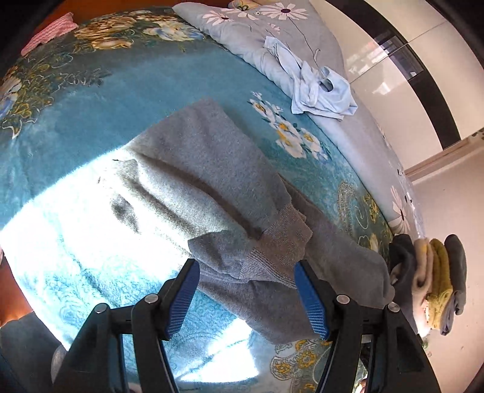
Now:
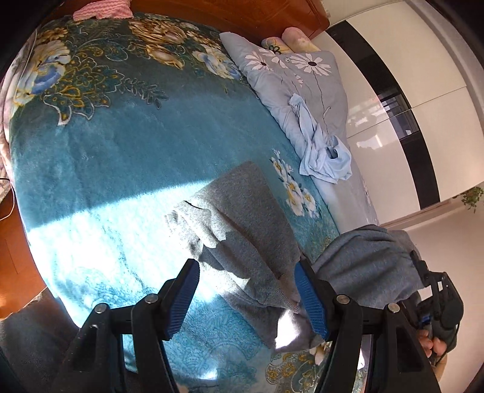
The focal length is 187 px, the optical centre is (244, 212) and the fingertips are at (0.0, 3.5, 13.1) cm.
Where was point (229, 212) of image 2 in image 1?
[167, 157]
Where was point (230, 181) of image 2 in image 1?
[168, 121]
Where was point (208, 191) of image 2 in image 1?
[136, 139]
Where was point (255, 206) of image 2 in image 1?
[209, 144]
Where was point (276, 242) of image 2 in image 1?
[248, 185]
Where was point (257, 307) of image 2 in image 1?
[235, 284]
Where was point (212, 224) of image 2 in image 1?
[139, 175]
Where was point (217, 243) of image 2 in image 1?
[147, 197]
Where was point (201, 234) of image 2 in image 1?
[122, 190]
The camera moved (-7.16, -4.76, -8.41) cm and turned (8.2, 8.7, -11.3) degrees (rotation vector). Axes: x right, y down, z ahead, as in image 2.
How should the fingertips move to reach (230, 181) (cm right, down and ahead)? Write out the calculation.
In image 1: (168, 121)
Lens distortion: too large to triangulate
Estimated depth: about 26.0 cm
Right of the camera = (x - centre x) * depth / focal length = (230 - 244) * 26.0 / 187 = -1.9 cm
Down from the camera = (y - centre y) * depth / focal length = (181 - 212) * 26.0 / 187 = -4.3 cm
From the fingertips = (right, down, depth) - fingertips = (-1.9, -4.3, 26.0) - (0.0, 3.5, 13.1) = (-1.9, -7.8, 12.9) cm
If I closed now, would that point be between the fingertips? no
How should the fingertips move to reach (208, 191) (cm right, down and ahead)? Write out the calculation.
In image 1: (136, 139)
Lens distortion: too large to triangulate
Estimated depth: about 23.1 cm
Right of the camera: about -4.6 cm
Down from the camera: about -2.7 cm
From the fingertips = (right, down, depth) - fingertips = (-4.6, -2.7, 23.1) - (0.0, 3.5, 13.1) = (-4.6, -6.2, 10.0) cm
If I closed now, would that point be between the fingertips? no
